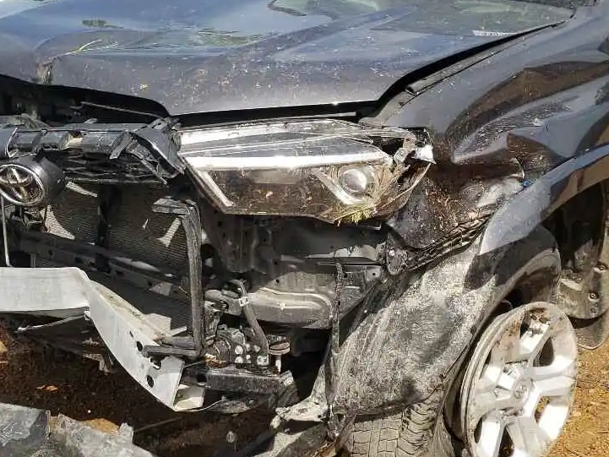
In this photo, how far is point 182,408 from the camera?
2.67 m

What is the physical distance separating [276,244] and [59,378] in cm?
168

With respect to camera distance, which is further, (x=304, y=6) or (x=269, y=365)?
(x=304, y=6)

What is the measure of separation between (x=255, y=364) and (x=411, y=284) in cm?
44

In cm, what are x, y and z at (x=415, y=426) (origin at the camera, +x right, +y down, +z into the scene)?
(29, 52, 286)

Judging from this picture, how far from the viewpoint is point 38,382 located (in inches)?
159

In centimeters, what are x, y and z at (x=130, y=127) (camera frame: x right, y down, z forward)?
(-42, -25, 262)

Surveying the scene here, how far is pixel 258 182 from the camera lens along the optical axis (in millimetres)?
2482

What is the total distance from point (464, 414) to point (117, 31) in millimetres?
1426

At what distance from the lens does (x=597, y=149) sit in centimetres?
314

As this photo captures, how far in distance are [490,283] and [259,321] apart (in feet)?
1.97

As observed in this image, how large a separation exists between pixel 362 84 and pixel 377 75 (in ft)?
0.16

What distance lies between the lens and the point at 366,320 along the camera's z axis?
8.82 feet

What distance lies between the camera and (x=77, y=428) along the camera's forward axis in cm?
309

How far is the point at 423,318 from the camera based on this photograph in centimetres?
271

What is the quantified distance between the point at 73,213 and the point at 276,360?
78 cm

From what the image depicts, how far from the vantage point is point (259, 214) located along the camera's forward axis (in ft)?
8.33

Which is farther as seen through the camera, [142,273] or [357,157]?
[142,273]

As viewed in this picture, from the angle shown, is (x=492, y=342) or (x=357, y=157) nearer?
(x=357, y=157)

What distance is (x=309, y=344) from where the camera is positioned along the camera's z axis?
2.84 metres

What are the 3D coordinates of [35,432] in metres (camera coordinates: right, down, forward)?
(-0.79, 0.59, 3.16)
